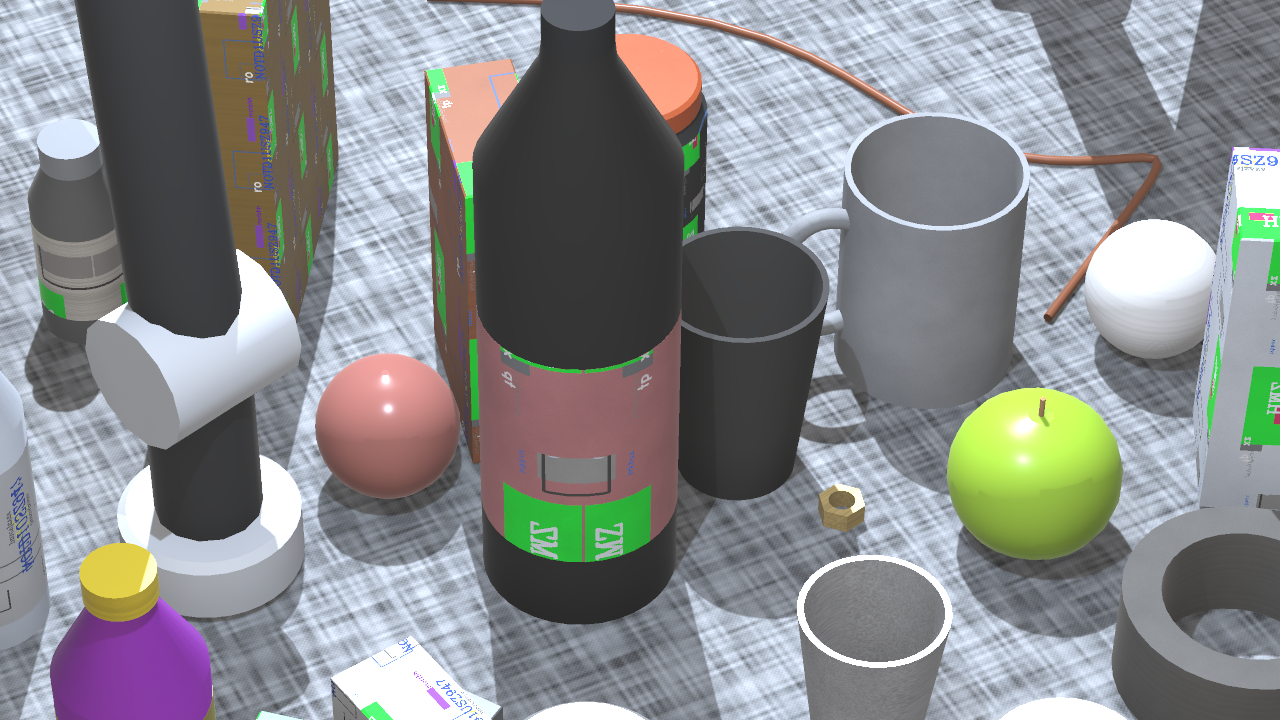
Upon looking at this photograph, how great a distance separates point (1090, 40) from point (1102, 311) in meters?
0.261

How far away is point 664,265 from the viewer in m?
1.542

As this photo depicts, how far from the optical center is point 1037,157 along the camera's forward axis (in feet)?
6.233

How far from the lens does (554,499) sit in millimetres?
1609

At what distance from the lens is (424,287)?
1828mm

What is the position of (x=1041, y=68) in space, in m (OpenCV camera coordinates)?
(0.212, -0.154, 1.961)

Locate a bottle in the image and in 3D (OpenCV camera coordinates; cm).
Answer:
(74,231), at (-26.6, -6.0, 174.7)

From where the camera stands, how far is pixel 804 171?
189.7 cm

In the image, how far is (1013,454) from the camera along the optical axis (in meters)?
1.647

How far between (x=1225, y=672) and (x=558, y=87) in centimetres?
38.1

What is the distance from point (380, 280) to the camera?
6.009ft

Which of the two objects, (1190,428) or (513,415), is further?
(1190,428)

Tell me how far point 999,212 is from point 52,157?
440mm

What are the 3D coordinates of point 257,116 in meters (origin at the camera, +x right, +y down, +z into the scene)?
(-0.173, -0.110, 1.683)

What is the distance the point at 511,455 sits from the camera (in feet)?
5.265

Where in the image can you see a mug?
(920, 280)

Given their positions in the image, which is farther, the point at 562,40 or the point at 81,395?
the point at 81,395

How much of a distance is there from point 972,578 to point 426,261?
0.336 metres

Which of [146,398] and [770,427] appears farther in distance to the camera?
[770,427]
